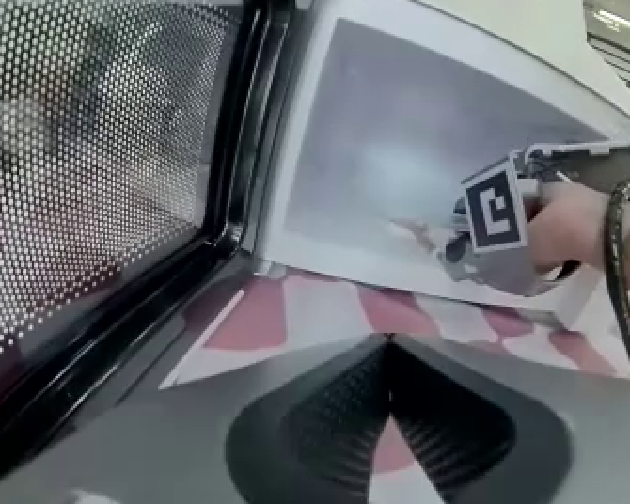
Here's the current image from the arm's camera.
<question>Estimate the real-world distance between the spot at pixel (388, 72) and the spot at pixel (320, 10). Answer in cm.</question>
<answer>approximately 6.5 centimetres</answer>
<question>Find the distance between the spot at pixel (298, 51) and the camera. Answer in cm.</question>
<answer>approximately 15.2 centimetres</answer>
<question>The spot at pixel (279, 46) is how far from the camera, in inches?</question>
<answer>approximately 5.3 inches</answer>
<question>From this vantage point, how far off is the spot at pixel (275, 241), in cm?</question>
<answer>approximately 24.3 centimetres</answer>
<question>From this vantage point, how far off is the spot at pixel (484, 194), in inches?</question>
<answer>approximately 6.0 inches</answer>
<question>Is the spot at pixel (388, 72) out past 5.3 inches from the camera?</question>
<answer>yes</answer>
